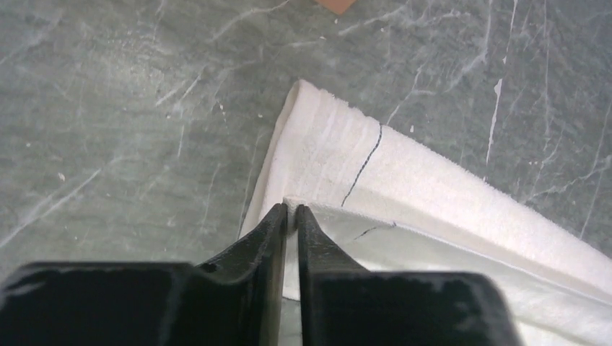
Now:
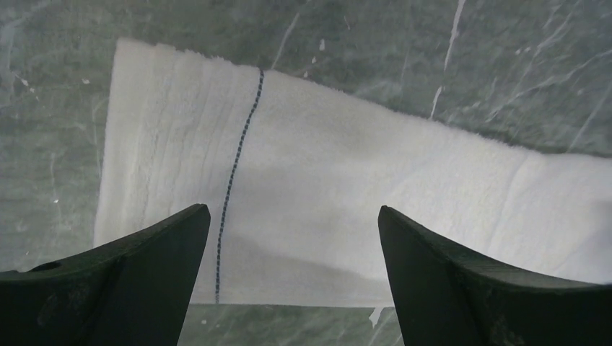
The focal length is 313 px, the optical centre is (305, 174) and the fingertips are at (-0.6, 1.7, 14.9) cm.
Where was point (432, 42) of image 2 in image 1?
[478, 143]
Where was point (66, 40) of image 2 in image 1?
[256, 86]
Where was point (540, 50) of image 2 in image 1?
[544, 165]
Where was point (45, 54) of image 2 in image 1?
[241, 91]
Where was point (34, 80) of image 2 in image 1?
[227, 106]
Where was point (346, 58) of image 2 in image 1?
[426, 141]
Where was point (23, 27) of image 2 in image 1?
[234, 72]
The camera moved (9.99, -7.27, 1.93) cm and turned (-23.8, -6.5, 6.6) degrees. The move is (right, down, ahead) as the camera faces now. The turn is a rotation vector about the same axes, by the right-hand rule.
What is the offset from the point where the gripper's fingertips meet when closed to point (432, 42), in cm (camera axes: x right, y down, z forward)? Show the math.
In image 1: (478, 143)
Lens distortion: small
Without the rotation = (478, 143) rotated by (23.8, 6.5, -6.6) degrees = (548, -41)
Shift in x = 548 − 432 = 116 px
Pixels from centre = 548 − 305 = 243 px
Depth = (focal length × move right − pixels from centre × move ahead) ÷ shift = (313 × 9.99 − 243 × 1.93) ÷ 116 = (3126.87 − 468.99) ÷ 116 = 2657.88 ÷ 116 = 22.9 cm
Right of the camera ≈ 9.4 cm
Down from the camera ≈ -9.8 cm
Offset = (right, down, depth) − fingertips = (9.4, -9.8, 22.9) − (-0.6, 1.7, 14.9) = (10.0, -11.5, 8.0) cm
Between the fingers? no
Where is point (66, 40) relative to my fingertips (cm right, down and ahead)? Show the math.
In image 1: (256, 86)
Lens distortion: small
Without the rotation = (256, 86) rotated by (23.8, 6.5, -6.6) degrees = (264, -74)
Shift in x = 264 − 66 = 198 px
Pixels from centre = 264 − 305 = -41 px
Depth = (focal length × move right − pixels from centre × move ahead) ÷ shift = (313 × 9.99 − (-41) × 1.93) ÷ 198 = (3126.87 − (-79.13)) ÷ 198 = 3206 ÷ 198 = 16.2 cm
Right of the camera ≈ -12.6 cm
Down from the camera ≈ -7.1 cm
Offset = (right, down, depth) − fingertips = (-12.6, -7.1, 16.2) − (-0.6, 1.7, 14.9) = (-12.0, -8.8, 1.3) cm
Between the fingers? no
